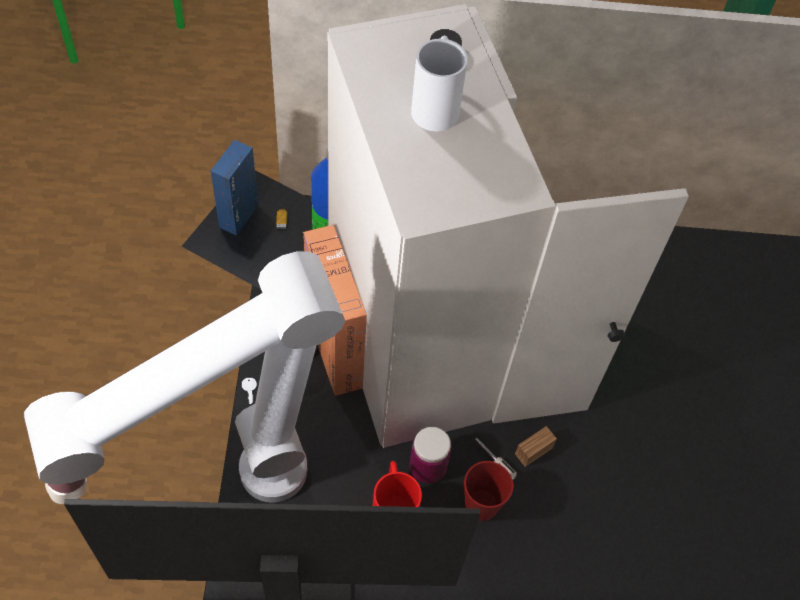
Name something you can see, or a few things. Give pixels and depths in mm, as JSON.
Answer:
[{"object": "block", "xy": [535, 446], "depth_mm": 1998}, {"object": "jar", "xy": [430, 455], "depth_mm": 1907}]

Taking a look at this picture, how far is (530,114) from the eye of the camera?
7.851 ft

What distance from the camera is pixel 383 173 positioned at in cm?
148.5

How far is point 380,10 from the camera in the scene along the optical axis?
215.7cm

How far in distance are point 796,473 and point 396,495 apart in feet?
2.456

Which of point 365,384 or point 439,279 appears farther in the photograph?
point 365,384

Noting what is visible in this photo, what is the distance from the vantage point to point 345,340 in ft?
6.228

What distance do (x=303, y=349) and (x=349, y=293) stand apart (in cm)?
31.7

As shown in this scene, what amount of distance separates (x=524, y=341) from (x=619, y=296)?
17.5 centimetres

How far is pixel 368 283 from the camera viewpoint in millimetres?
1759

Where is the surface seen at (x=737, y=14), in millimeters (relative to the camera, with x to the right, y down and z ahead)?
(653, -552, 2127)

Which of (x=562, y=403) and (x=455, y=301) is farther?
(x=562, y=403)

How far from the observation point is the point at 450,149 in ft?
4.960

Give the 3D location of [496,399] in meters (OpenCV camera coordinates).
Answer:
(0.175, 0.180, 1.990)

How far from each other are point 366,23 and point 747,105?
1.052 meters

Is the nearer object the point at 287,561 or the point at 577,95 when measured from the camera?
the point at 287,561

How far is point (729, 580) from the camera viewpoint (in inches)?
76.21

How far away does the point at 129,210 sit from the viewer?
338.6cm
